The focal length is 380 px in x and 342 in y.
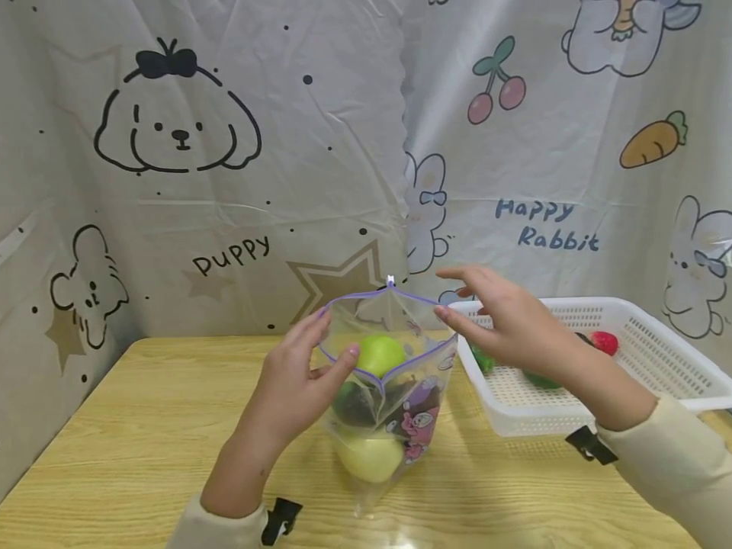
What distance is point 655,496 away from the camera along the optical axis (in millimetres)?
285

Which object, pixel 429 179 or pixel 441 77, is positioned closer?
pixel 441 77

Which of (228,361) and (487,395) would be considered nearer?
(487,395)

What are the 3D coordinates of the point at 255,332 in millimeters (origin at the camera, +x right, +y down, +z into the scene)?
(-218, 127, 751)

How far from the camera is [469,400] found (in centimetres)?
60.5

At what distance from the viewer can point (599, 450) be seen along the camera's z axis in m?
0.32

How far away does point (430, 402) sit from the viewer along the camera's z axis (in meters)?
0.47

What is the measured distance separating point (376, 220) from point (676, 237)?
48.9 cm

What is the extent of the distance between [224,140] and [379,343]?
40.4 cm

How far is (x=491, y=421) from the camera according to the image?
556mm

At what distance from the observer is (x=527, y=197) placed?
69.3cm

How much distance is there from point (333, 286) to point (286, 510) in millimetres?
563

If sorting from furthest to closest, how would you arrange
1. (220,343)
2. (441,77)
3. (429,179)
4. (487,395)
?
(220,343) > (429,179) > (441,77) > (487,395)

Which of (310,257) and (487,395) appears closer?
(487,395)

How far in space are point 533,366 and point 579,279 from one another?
1.670 ft

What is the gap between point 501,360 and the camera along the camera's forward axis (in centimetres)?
34.3

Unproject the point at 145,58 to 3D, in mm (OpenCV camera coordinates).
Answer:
(-301, -327, 522)

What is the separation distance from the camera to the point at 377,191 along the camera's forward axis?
24.54 inches

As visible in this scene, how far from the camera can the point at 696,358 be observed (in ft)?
1.78

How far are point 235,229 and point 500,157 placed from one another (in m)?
0.47

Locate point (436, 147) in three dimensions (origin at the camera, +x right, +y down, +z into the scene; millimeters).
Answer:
(115, -228, 612)

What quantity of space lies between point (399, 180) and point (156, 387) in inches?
21.48

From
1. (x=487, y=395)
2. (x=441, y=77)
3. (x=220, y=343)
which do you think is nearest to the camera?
(x=487, y=395)
